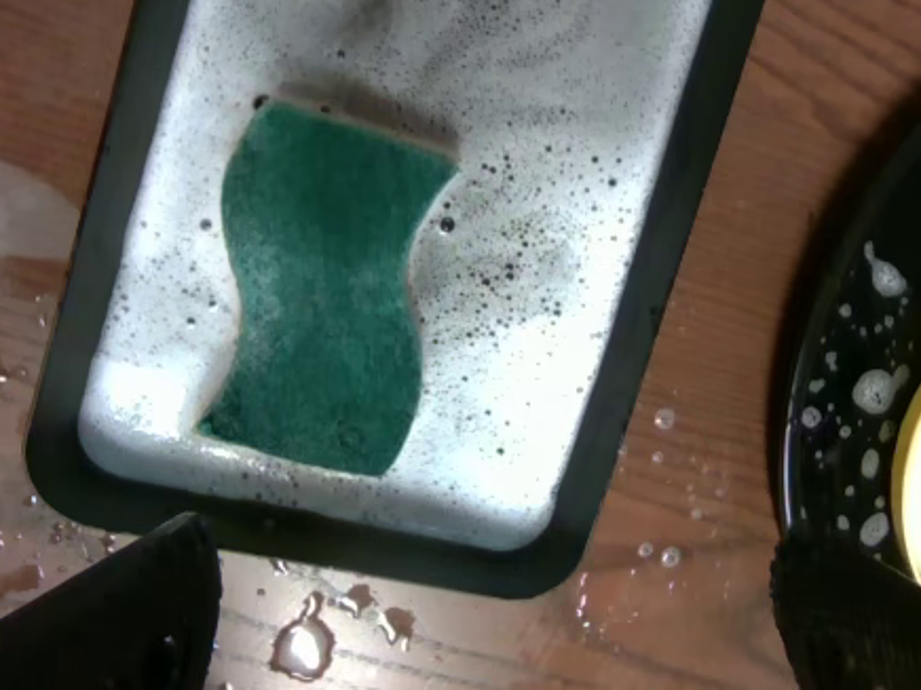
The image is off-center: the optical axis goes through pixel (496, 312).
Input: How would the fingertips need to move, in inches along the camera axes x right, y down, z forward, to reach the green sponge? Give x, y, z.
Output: (-2.1, -2.9, 4.9)
